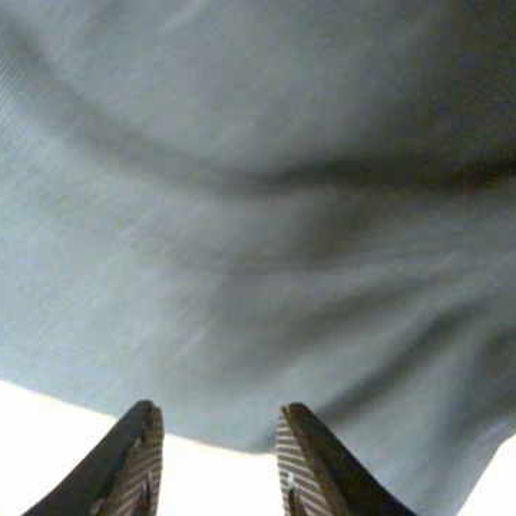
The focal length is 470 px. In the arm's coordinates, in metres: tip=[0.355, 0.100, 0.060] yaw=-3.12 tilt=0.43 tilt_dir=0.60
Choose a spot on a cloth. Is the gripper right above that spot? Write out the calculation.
Cloth: at (230, 208)
Spot straight below the gripper: (291, 257)
Gap right in the picture ~ -0.020 m
Gap up in the picture ~ 0.012 m
Picture right, in the arm's axes = (cos(yaw), sin(yaw)) = (cos(-3.12), sin(-3.12)) = (-1.000, -0.022)
Picture up, in the arm's axes = (-sin(yaw), cos(yaw)) = (0.022, -1.000)
Move = gap right * picture right + gap up * picture up = -0.020 * (-1.000, -0.022) + 0.012 * (0.022, -1.000) = (0.020, -0.012) m
Goal = tip + move = (0.355, 0.100) + (0.020, -0.012) = (0.375, 0.088) m
Length of the move = sqrt(0.020**2 + (-0.012)**2) = 0.023 m
Lined up (within 0.02 m)? 0.023 >= 0.02, so no
